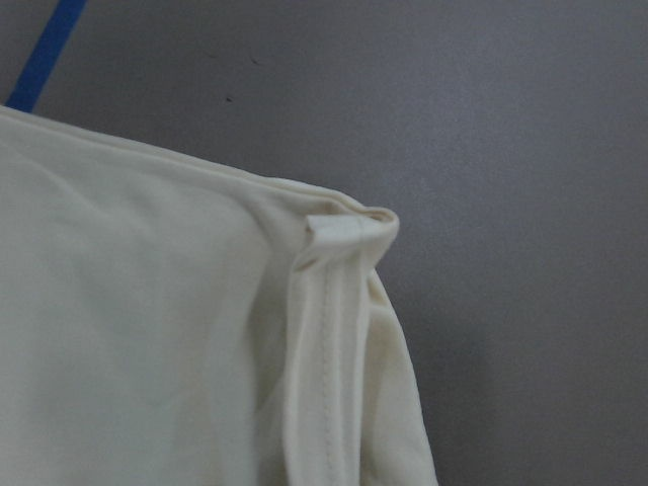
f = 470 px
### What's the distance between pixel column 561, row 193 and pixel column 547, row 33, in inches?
3.2 inches

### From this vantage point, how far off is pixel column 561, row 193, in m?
0.203 metres

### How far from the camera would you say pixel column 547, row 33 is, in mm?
224 millimetres

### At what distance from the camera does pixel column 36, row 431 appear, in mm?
148 millimetres

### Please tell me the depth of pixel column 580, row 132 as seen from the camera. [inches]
8.4 inches

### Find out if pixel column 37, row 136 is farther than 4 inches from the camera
yes

